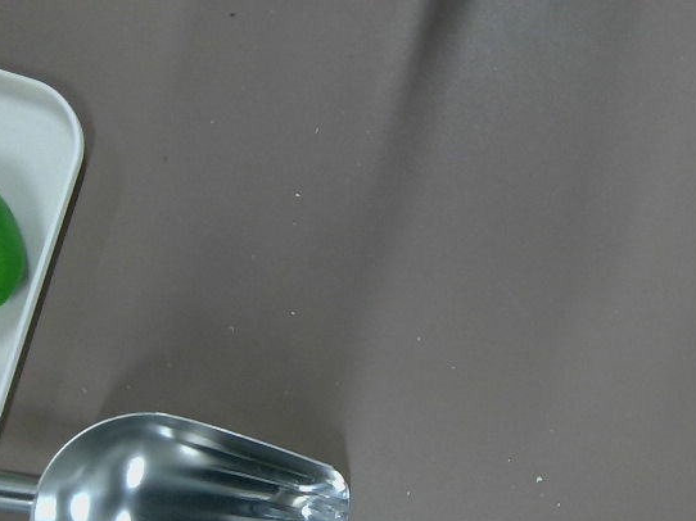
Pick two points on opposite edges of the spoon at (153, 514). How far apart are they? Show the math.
Real span ≈ 15.0 cm
Endpoints: (31, 514), (347, 514)
Apparent span = 347 - 31 = 316 px
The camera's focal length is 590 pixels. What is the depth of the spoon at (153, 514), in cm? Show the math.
Depth = focal length · real span / apparent span = 590 · 15.0 / 316 = 28.0 cm
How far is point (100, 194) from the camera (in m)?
0.322
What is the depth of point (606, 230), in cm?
32.4
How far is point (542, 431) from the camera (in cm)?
32.2
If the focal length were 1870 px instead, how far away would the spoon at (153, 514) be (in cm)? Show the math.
Depth = focal length · real span / apparent span = 1870 · 15.0 / 316 = 88.8 cm
